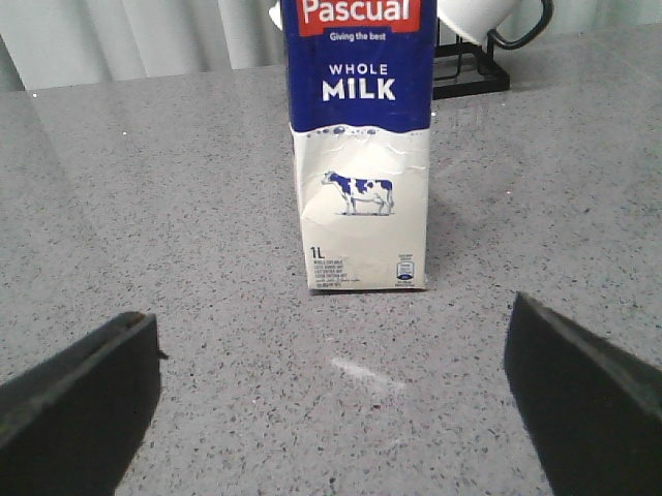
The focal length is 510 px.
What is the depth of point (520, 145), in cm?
45.7
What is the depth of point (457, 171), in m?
0.434
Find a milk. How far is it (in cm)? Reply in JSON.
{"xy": [359, 54], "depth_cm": 23.7}
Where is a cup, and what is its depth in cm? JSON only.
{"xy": [474, 20], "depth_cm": 48.2}
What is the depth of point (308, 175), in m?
0.274
